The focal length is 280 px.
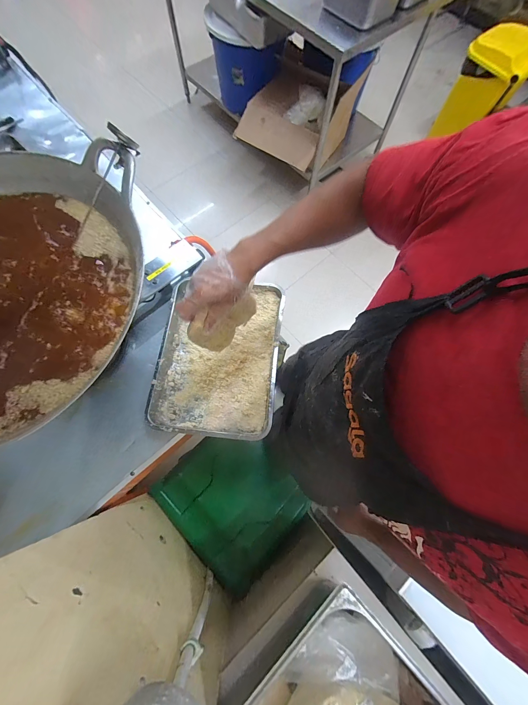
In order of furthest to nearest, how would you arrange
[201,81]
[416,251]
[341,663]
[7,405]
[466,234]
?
[201,81], [341,663], [7,405], [416,251], [466,234]

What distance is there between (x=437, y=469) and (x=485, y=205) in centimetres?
21.1

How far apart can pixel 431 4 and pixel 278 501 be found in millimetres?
2146

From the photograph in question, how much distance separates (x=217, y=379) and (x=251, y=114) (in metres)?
1.67

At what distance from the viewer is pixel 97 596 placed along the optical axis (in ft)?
1.50

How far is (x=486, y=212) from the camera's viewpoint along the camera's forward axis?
0.719 feet

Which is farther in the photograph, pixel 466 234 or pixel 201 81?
pixel 201 81

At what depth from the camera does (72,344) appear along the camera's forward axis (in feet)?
1.54

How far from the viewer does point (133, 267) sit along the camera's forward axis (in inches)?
20.45

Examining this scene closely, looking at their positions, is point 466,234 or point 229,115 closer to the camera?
point 466,234

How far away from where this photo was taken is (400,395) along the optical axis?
24.2 centimetres

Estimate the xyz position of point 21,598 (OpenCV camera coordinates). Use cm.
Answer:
(-30.8, 31.2, 35.5)

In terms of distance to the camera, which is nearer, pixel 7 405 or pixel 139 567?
pixel 7 405

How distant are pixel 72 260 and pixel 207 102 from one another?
96.38 inches

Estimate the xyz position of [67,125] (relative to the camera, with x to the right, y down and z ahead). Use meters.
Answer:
(-0.707, -0.814, 1.002)

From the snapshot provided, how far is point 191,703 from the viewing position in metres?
0.34

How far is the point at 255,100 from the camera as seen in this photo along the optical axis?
1.54 meters

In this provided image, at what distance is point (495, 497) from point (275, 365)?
48.8 centimetres

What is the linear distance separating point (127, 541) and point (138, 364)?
40.2 centimetres

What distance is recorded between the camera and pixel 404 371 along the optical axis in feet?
0.80

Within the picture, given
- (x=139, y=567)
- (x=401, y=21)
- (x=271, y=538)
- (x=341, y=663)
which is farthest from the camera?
(x=401, y=21)

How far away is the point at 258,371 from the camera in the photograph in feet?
2.18

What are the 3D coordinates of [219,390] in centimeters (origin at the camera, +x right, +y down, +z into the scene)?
(-10.6, 9.1, 66.3)
